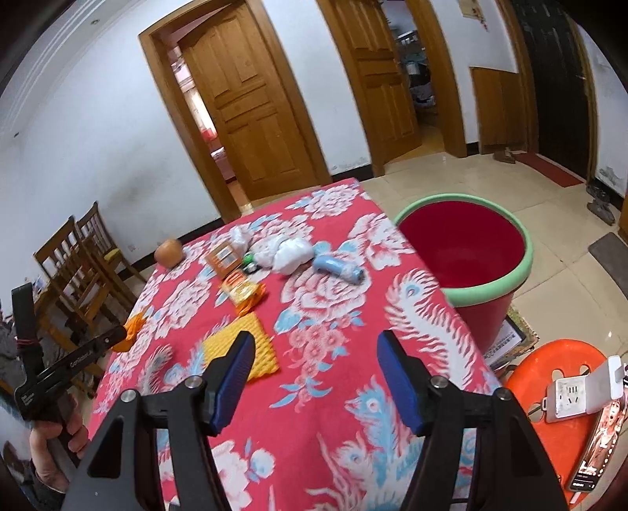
Checking the red green-rimmed bucket at [466, 251] against pixel [270, 171], the farther from the camera turns out to be pixel [270, 171].
Looking through the camera, pixel [264, 399] is about 20 cm away.
The camera depth at pixel [302, 125] is 159 cm.
Pixel [355, 236] has a depth from the camera of 35 cm.
Along the camera's viewing axis, pixel [220, 76] is 146 cm out.
